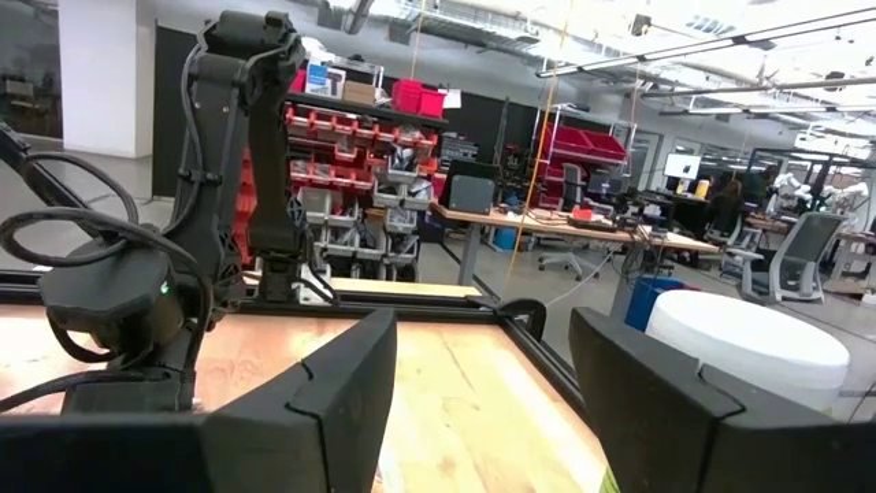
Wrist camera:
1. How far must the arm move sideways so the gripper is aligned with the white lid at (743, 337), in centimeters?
Right: 16.4 cm
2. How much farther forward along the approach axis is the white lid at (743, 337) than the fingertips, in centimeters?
About 12.2 cm
